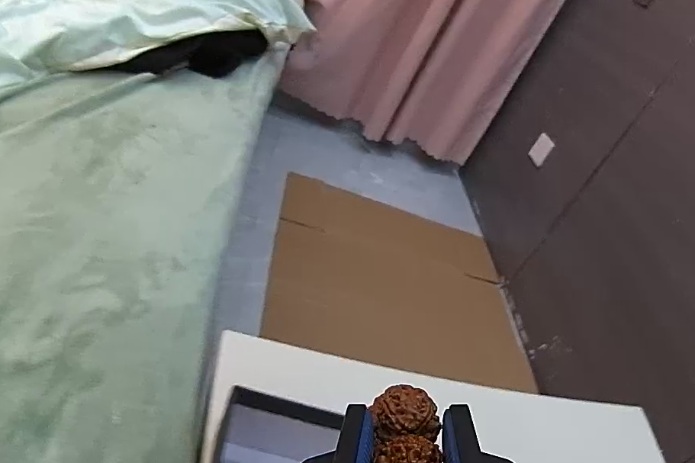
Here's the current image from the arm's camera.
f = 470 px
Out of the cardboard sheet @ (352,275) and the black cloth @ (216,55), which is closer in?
the black cloth
